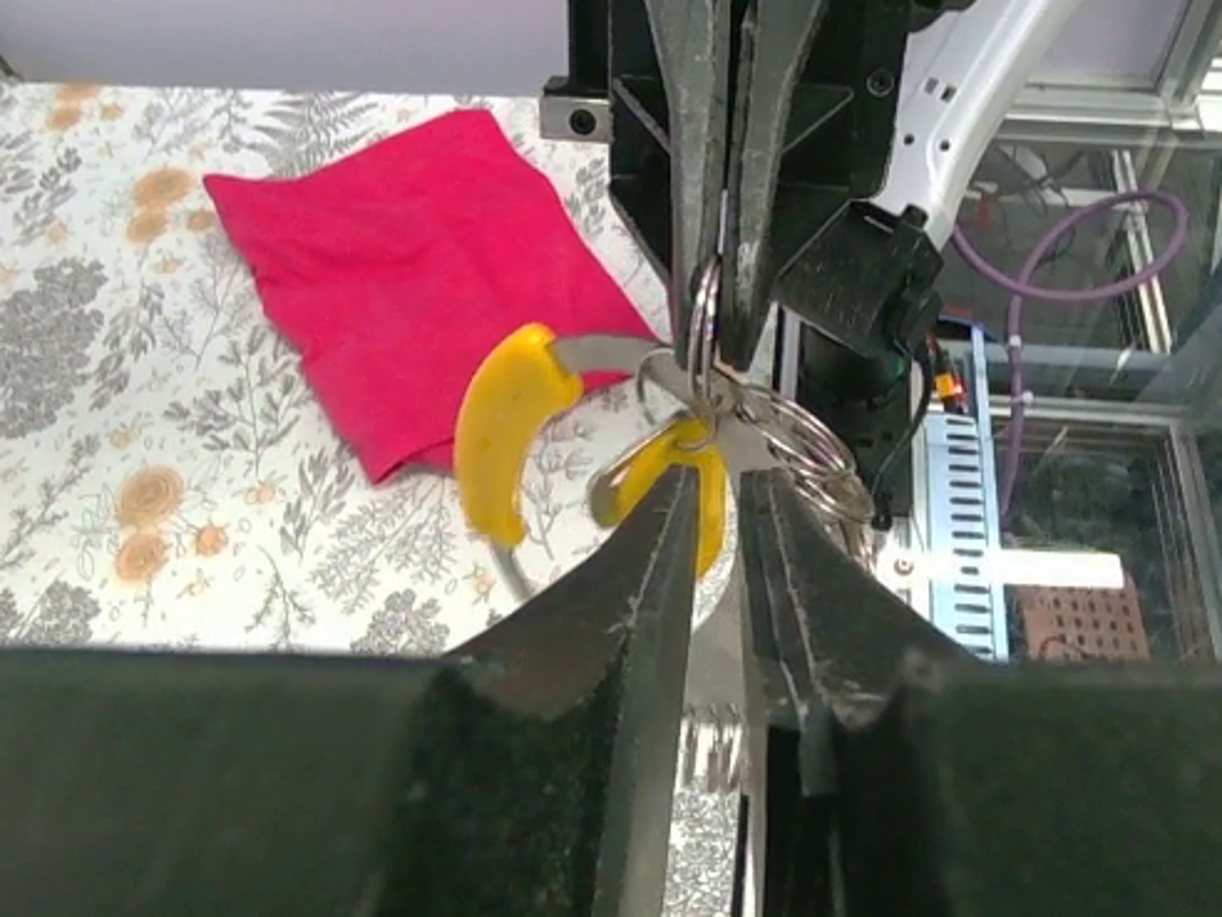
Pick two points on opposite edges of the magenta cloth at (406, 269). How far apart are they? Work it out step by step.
Real size ≈ 20.6 cm
Edges: (293, 344), (544, 179)
Size in pixels = √((544 - 293)² + (344 - 179)²) = 300 px
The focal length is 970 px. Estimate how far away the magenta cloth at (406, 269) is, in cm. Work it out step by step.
Depth = focal length × real size / size in pixels = 970 × 20.6 / 300 = 66.6 cm
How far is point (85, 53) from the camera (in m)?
0.841
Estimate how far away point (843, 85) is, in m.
0.198
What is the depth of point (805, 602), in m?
0.091
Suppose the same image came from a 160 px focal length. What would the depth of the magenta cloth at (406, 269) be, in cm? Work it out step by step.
Depth = focal length × real size / size in pixels = 160 × 20.6 / 300 = 11.0 cm
